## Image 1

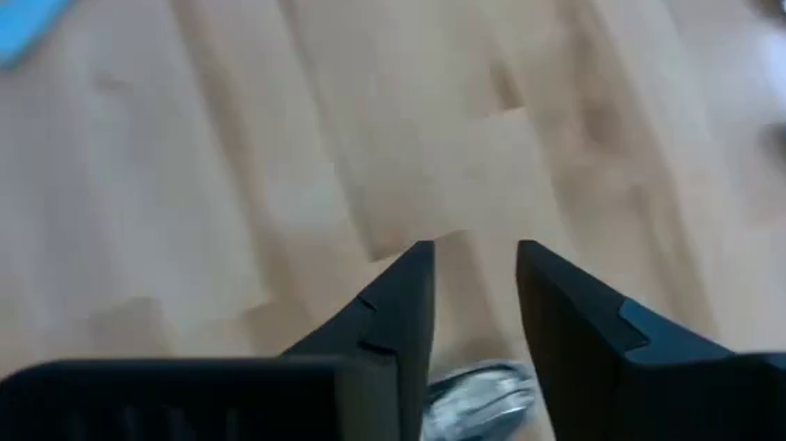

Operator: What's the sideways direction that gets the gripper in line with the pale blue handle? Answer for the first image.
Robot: left
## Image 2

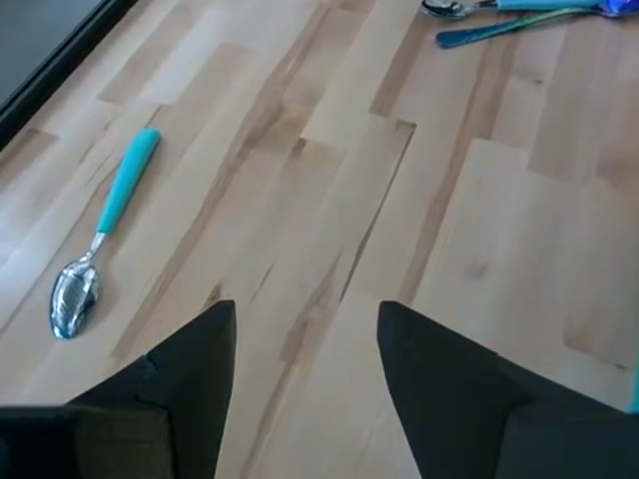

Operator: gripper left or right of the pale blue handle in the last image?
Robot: right
